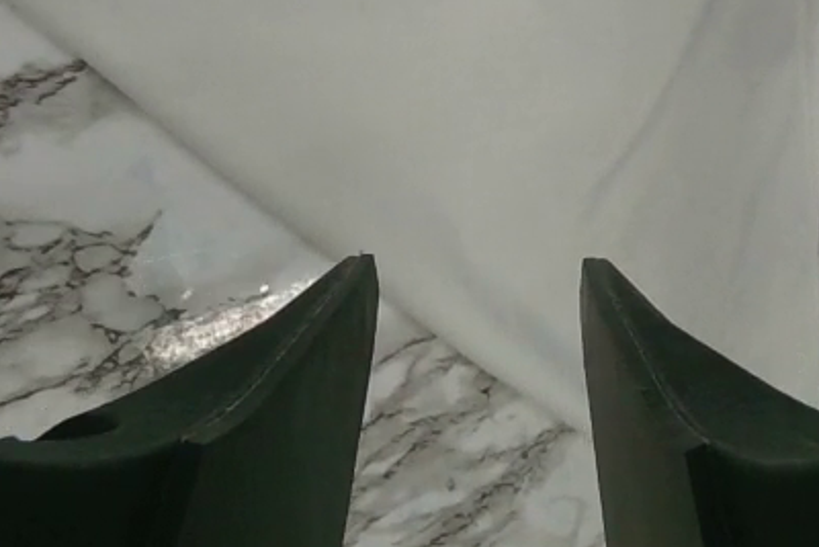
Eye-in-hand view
* **the cream-white cloth napkin seen at column 498, row 50 forward distance from tips along the gripper's axis:** 17.1 centimeters
